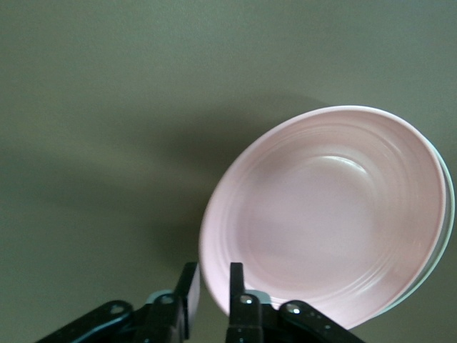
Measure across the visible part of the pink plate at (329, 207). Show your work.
Actual size ≈ 19.3 cm
Edges: (211, 199), (441, 227)
Apparent size = sqrt((441 - 211)^2 + (227 - 199)^2) = 232 px
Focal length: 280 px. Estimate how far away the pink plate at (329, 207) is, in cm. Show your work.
Distance = focal length * actual size / apparent size = 280 * 19.3 / 232 = 23.3 cm
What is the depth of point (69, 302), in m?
0.266
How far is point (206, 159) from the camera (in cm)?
22.9
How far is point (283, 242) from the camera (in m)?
0.242
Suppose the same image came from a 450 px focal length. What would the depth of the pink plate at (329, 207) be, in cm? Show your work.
Distance = focal length * actual size / apparent size = 450 * 19.3 / 232 = 37.4 cm
